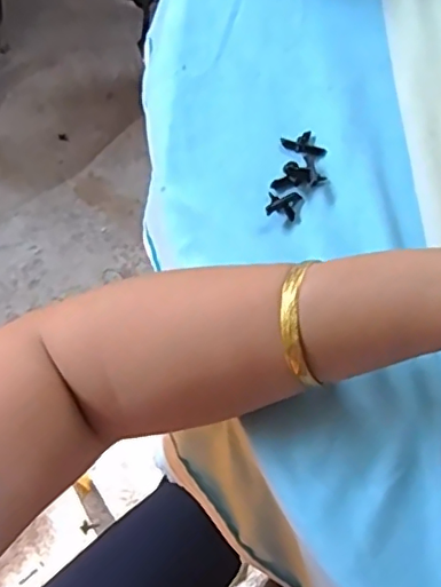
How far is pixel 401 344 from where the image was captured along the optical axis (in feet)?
0.850

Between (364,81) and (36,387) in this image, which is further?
(364,81)

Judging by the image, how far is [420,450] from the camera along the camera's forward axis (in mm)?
292

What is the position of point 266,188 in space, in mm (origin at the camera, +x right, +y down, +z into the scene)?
(28, -62, 385)

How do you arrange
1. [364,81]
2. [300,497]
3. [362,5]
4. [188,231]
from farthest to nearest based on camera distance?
[362,5] > [364,81] > [188,231] > [300,497]

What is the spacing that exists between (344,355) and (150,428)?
10.2 centimetres

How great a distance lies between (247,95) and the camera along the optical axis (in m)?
0.431

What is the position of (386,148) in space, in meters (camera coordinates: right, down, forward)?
(0.102, -0.089, 0.392)

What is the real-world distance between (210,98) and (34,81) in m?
1.545

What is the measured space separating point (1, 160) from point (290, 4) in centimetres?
131.9

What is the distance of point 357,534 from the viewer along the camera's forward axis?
277 millimetres

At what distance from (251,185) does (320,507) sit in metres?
0.193

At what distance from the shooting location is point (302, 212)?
0.376 m

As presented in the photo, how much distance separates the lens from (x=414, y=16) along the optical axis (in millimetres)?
452

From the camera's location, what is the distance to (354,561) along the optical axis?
27.2 cm

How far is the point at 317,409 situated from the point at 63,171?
1.428m

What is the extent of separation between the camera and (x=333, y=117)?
40.9 cm

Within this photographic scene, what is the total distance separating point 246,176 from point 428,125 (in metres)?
0.119

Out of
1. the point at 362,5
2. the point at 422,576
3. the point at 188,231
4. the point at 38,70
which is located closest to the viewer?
the point at 422,576

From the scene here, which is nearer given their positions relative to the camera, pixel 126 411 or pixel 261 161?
pixel 126 411

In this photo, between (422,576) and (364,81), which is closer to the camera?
(422,576)

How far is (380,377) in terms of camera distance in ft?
1.032

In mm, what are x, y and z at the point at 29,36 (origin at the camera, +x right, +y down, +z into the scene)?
(-527, -718, 1933)
